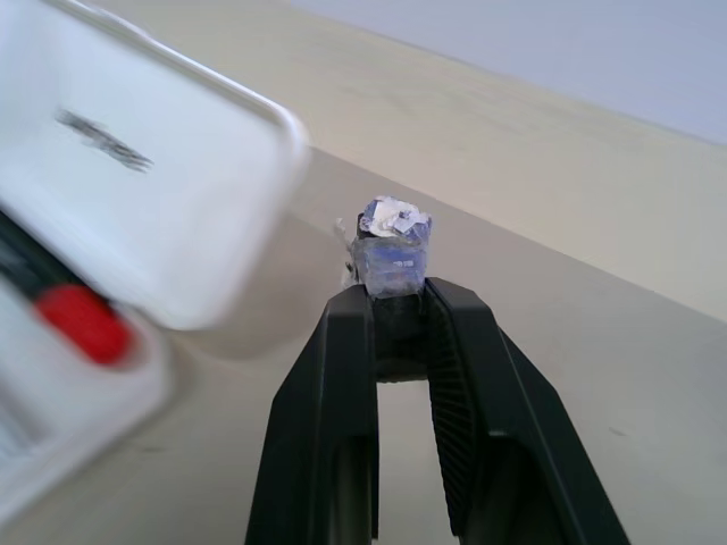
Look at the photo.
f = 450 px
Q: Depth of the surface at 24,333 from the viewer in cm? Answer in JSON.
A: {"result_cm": 17.9}
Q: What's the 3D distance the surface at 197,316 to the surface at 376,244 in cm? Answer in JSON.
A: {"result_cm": 12.4}
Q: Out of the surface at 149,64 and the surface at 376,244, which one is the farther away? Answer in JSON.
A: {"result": "surface at 149,64"}
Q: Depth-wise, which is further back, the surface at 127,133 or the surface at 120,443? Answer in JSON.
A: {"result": "surface at 127,133"}
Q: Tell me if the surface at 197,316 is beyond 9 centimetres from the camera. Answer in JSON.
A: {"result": true}
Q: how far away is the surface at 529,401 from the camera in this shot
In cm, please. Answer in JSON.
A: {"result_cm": 6.3}
